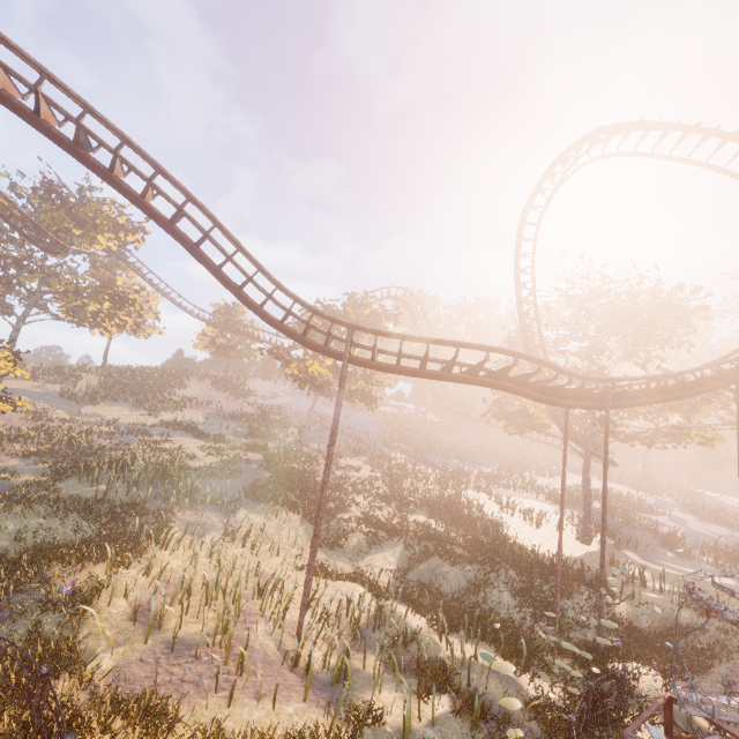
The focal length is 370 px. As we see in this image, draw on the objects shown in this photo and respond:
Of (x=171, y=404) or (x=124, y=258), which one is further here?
(x=124, y=258)

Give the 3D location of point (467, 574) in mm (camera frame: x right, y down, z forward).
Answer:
(4563, 9586, 17281)

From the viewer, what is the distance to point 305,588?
428 inches

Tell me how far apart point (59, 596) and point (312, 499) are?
1417 centimetres

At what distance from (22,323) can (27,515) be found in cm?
2500

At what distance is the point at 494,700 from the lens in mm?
9750

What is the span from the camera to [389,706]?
355 inches

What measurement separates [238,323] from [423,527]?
36.7 meters

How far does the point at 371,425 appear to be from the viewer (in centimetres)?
5338

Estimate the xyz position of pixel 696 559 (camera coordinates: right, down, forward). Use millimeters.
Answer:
(24488, 14209, 27641)

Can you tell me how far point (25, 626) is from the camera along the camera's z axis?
379 inches

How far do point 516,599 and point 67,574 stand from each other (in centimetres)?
1652

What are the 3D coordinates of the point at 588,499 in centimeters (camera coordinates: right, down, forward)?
(1581, 939, 2670)

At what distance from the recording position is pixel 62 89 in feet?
28.9

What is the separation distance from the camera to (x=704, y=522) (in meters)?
38.2

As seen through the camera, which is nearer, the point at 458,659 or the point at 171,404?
the point at 458,659

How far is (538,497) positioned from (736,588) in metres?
14.8

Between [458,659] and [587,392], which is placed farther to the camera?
[587,392]

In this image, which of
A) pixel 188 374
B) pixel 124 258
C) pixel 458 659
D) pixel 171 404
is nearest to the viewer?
pixel 458 659

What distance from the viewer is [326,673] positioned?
973 cm

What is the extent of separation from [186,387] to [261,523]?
3440cm

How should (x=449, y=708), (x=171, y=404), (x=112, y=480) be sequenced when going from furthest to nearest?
(x=171, y=404)
(x=112, y=480)
(x=449, y=708)

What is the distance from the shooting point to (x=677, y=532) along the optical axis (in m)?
30.8
